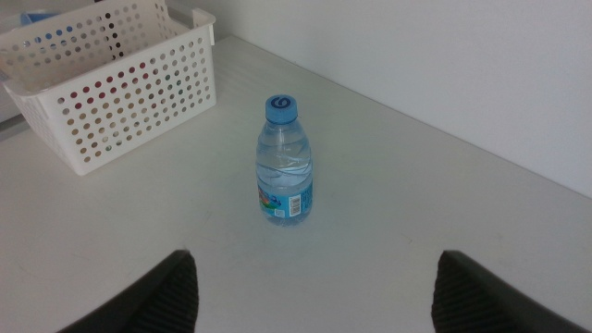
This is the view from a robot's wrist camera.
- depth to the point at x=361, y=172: 58.2 cm
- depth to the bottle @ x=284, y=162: 43.6 cm
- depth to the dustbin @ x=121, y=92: 54.5 cm
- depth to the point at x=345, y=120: 66.6 cm
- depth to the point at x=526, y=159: 57.8 cm
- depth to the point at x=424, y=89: 62.6 cm
